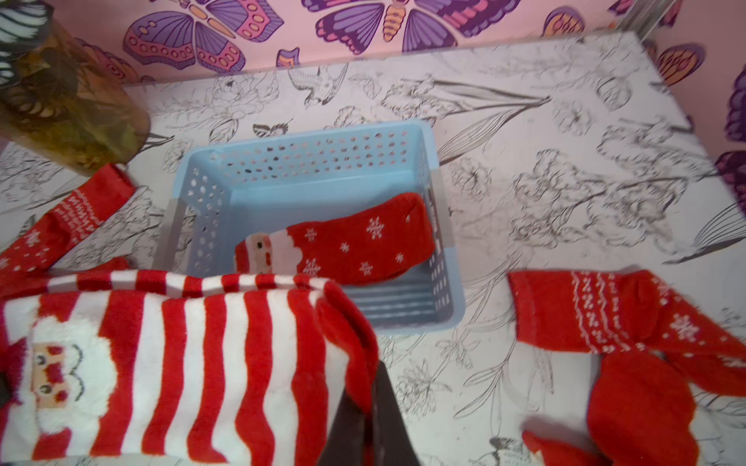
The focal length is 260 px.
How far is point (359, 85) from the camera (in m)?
0.45
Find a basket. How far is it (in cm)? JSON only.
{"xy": [270, 183], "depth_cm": 37.5}
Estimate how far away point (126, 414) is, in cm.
13.6
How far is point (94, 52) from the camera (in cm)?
49.0
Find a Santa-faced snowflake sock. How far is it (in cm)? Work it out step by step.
Location: (363, 248)
Endpoints: (327, 221), (343, 284)
Size in the image = sqrt((343 - 327)^2 + (284 - 221)^2) = 65 px
Real size: about 7.4 cm
Depth = focal length * real size / size in the image = 260 * 7.4 / 65 = 29.6 cm
